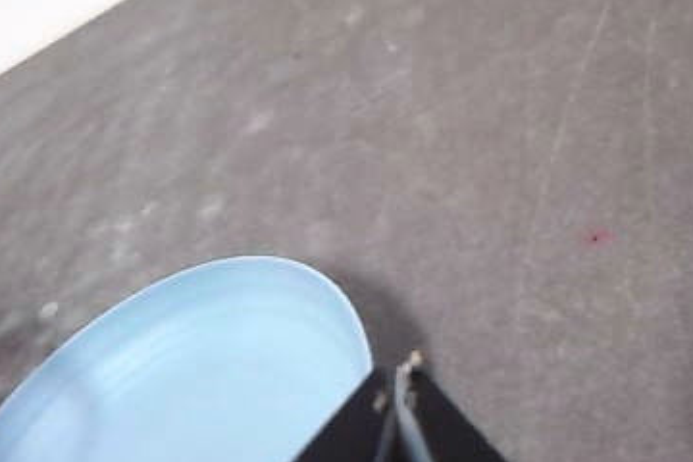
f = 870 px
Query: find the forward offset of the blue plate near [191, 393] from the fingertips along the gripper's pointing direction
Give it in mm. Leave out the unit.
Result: 177
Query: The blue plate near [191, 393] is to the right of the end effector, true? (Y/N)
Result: N
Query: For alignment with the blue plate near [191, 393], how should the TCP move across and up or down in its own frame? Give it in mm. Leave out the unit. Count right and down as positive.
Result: [-80, 113]
